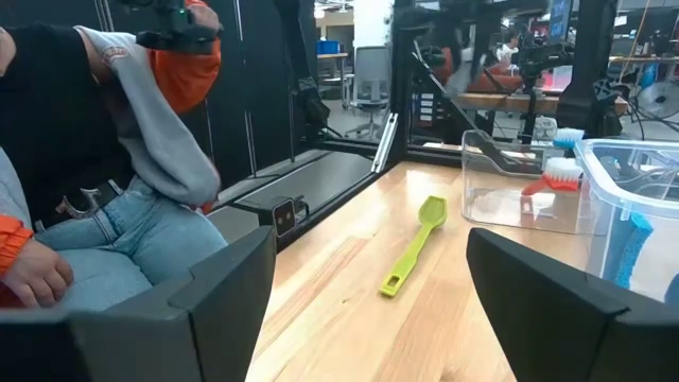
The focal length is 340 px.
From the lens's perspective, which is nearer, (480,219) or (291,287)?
(291,287)

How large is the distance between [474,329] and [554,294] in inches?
11.29

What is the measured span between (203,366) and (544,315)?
0.069 m

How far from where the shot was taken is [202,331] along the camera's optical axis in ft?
0.207

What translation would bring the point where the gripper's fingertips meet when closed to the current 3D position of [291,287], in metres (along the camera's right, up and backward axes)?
(-0.066, -0.090, -0.282)

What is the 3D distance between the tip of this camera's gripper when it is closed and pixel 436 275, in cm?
31.7

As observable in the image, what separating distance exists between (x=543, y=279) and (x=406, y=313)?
293 mm

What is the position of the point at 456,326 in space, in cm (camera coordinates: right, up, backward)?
(11.1, -12.8, -32.5)

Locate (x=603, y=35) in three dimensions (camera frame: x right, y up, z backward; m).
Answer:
(0.430, 0.255, -0.554)

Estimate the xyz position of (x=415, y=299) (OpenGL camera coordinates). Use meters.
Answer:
(0.080, -0.114, -0.362)

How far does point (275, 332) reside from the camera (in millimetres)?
328

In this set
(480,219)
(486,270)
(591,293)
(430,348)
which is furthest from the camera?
(480,219)

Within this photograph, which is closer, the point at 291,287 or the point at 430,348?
the point at 430,348

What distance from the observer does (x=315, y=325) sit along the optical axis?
334 mm

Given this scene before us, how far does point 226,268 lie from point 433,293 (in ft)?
1.094

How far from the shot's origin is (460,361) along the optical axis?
289 millimetres

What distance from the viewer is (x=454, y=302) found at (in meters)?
0.355

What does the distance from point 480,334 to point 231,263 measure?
0.998 feet

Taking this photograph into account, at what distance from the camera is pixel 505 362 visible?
0.286 metres

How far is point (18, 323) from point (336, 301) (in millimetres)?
347

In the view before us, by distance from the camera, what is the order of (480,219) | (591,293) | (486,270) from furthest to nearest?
(480,219) → (486,270) → (591,293)

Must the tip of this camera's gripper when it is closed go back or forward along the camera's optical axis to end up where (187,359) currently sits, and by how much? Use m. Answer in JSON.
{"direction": "back", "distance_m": 0.050}

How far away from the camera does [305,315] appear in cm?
34.7

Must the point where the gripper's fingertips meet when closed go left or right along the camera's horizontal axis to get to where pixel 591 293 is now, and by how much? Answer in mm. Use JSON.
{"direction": "right", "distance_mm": 37}

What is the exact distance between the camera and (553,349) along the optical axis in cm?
6.9

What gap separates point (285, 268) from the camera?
1.394 ft

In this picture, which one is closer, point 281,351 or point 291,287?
point 281,351
